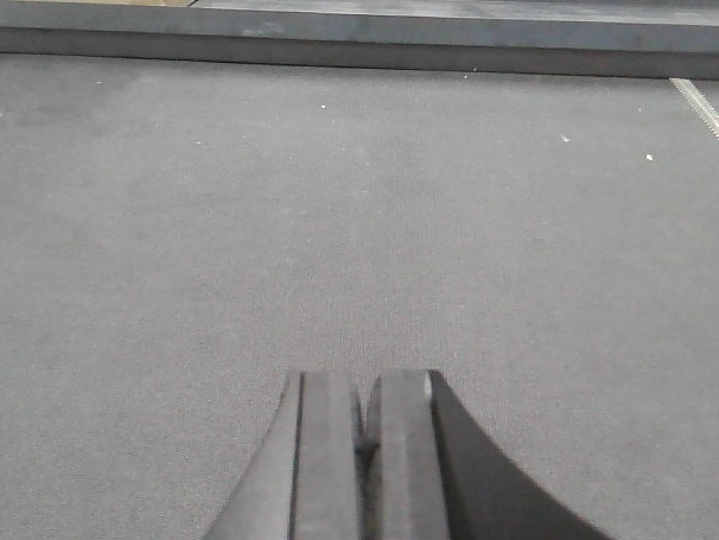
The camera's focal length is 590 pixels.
### Which sits further from the lens, the desk at (400,203) or the surface at (368,533)?
the desk at (400,203)

### Depth check: is the surface at (93,115) in front of the surface at (180,280) from the camera's point of view? Answer yes or no.
no

### At what distance from the camera does the surface at (137,8) appear?
approximately 79 cm

### How far away does the surface at (89,287) sit from the point where this was shot?
approximately 50 cm

### Is the distance from the camera to the surface at (268,330) greater than the distance to the surface at (50,453)? Answer yes or no.
yes

